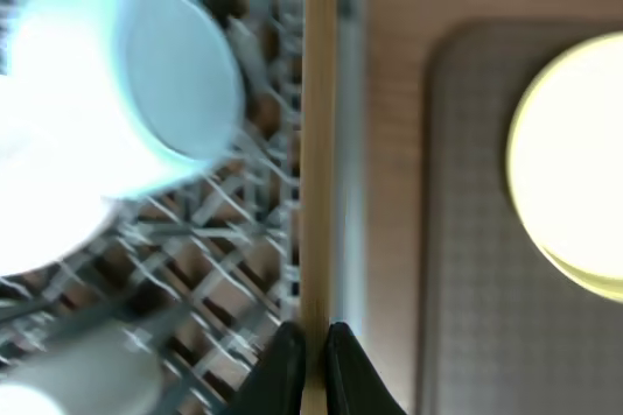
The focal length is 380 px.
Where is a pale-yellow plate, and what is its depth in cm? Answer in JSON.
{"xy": [597, 163], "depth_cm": 27.3}
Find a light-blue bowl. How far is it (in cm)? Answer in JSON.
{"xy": [166, 81], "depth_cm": 17.6}
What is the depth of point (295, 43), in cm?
27.0
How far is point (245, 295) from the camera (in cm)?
27.2
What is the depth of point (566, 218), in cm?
27.3
